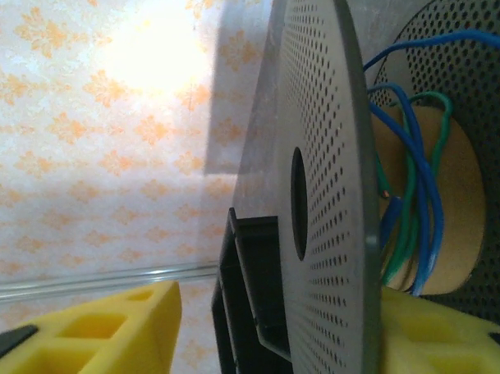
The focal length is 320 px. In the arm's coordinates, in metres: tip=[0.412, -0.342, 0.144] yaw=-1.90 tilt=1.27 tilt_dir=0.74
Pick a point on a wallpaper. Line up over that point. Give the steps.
Wallpaper: pixel (125, 78)
Spot straight below the gripper: right of the picture
Offset right in the picture ≈ -0.394 m
Offset up in the picture ≈ 0.190 m
Picture right, in the arm's axes = (cos(yaw), sin(yaw)) = (cos(-1.90), sin(-1.90)) = (-0.323, -0.946)
Picture up, in the arm's axes = (-sin(yaw), cos(yaw)) = (0.946, -0.323)
Move = offset right · picture right + offset up · picture up = -0.394 · (-0.323, -0.946) + 0.190 · (0.946, -0.323) = (0.307, 0.311) m
Target = tip + move = (0.412, -0.342) + (0.307, 0.311) = (0.719, -0.031) m
Length of the move = √(0.307² + 0.311²) = 0.437 m
Lined up before the move (within 0.02 m)? 0.437 ≥ 0.02, so no
